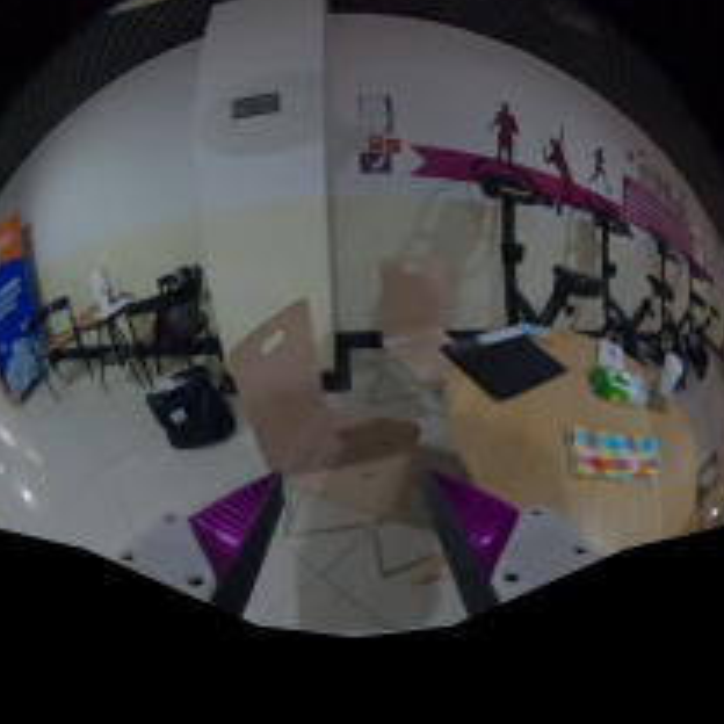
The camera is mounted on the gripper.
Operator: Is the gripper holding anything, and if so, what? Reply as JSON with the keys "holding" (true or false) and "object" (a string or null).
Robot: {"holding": false, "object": null}
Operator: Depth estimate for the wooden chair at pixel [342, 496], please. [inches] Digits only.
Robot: 34.0
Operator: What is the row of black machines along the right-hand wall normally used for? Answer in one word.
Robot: Exercise
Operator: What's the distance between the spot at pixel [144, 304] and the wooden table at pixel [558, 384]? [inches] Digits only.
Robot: 70.4
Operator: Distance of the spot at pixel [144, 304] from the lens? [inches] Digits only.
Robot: 49.7
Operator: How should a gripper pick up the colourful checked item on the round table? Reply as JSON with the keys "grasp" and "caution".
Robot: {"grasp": "close the jaws gently on opposite edges and lift straight up", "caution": "avoid squeezing hard or knocking the items behind it"}
